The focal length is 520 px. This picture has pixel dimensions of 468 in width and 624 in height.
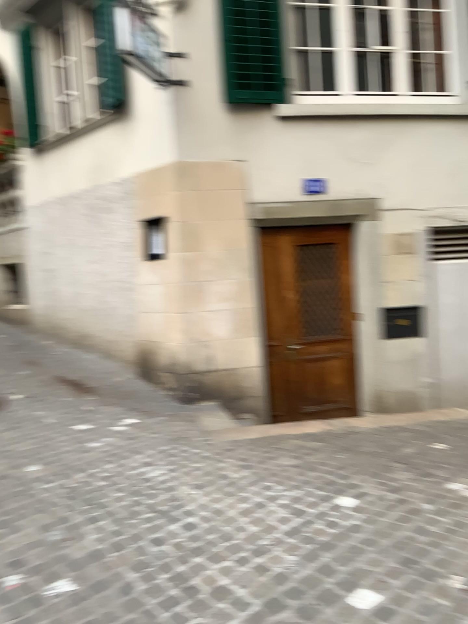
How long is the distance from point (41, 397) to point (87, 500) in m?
2.26

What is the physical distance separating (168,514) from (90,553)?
1.50 feet

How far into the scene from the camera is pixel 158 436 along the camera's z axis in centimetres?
403

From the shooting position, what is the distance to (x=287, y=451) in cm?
363

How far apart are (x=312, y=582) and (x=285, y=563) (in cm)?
17

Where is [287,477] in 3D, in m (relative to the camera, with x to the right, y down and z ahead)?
(0.33, 1.04, 3.15)

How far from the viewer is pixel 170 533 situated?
2547 millimetres

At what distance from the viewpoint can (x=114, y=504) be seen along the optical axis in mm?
2887

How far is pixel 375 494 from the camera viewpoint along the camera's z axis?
9.39 feet

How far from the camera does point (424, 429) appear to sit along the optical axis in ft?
13.3

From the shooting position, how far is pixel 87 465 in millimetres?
3439

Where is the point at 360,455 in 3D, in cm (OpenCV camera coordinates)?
(86, 101, 349)

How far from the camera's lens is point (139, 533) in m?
2.57

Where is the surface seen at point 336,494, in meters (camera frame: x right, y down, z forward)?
(0.57, 1.05, 2.88)

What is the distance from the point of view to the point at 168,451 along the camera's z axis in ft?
12.1
